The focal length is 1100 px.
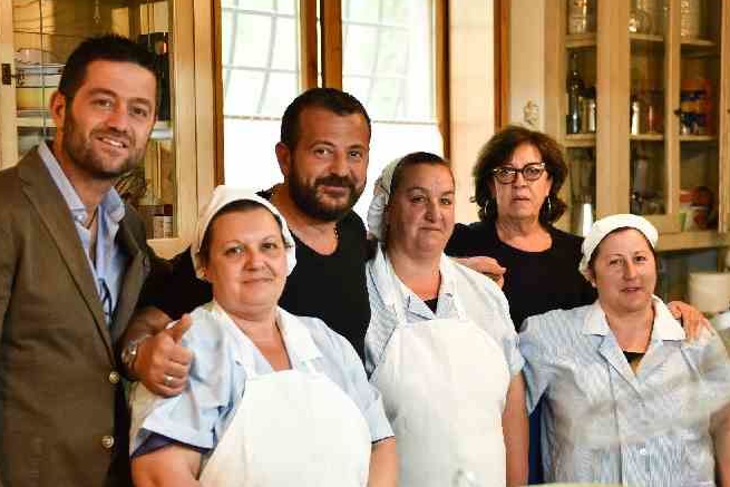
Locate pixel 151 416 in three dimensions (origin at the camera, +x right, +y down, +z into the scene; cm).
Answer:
(-35, 28, 177)

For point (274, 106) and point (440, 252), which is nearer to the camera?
point (440, 252)

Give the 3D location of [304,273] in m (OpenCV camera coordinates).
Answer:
(-0.12, 0.06, 2.19)

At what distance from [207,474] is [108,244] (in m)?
0.48

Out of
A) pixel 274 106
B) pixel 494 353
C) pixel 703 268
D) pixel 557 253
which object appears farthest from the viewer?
pixel 703 268

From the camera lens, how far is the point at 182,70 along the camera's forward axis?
2.95m

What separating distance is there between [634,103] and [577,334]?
189 cm

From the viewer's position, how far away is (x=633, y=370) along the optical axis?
240 cm

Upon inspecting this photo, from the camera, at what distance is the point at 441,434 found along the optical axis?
2.21 m

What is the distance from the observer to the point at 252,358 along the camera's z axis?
1865 mm

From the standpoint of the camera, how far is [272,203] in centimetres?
225

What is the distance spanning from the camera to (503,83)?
3914mm

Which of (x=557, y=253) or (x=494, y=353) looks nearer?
(x=494, y=353)

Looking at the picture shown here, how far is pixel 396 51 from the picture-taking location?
3974 mm

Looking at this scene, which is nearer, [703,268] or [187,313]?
[187,313]

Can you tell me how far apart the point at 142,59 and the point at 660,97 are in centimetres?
268

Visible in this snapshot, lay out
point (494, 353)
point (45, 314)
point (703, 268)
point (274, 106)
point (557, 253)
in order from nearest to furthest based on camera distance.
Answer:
point (45, 314), point (494, 353), point (557, 253), point (274, 106), point (703, 268)

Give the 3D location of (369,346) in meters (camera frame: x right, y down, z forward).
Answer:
(0.01, 0.21, 2.24)

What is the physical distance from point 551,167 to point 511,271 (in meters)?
0.32

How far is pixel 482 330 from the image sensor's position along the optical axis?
231cm

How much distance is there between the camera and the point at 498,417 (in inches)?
91.1

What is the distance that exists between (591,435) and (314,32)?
1.71 m

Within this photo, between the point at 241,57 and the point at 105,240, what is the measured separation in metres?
1.61
